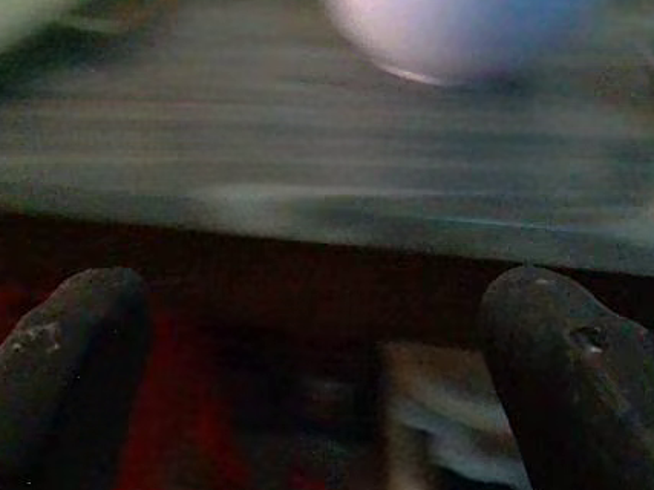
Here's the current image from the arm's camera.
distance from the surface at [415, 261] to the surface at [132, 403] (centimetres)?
15.4 centimetres.
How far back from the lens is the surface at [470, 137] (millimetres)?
251 millimetres.
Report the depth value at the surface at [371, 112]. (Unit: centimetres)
26.2 centimetres.
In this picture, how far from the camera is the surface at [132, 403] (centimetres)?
8.6 centimetres.
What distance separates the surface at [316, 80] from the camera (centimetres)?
28.2 centimetres.
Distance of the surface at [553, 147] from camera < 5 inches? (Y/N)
N.
